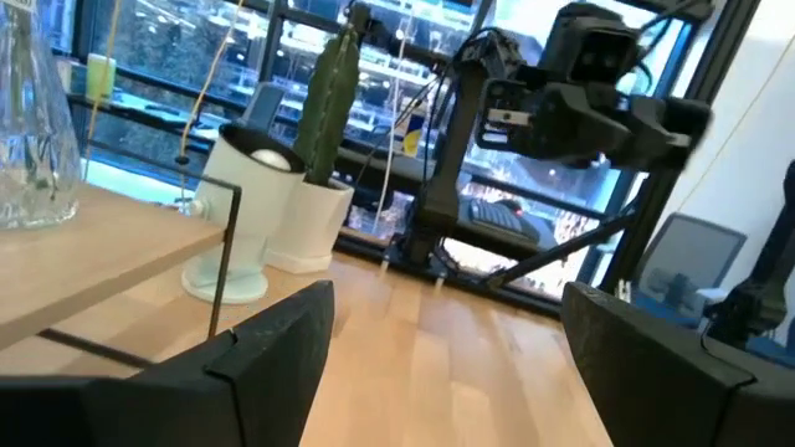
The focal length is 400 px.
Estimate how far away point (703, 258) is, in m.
2.68
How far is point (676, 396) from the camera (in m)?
0.07
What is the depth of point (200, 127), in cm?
216.2
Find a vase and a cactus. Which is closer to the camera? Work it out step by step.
Vase: at (40, 153), depth ≈ 21.7 cm
Cactus: at (336, 76), depth ≈ 58.6 cm
Comparison: 21.7 < 58.6
Closer to the camera: vase
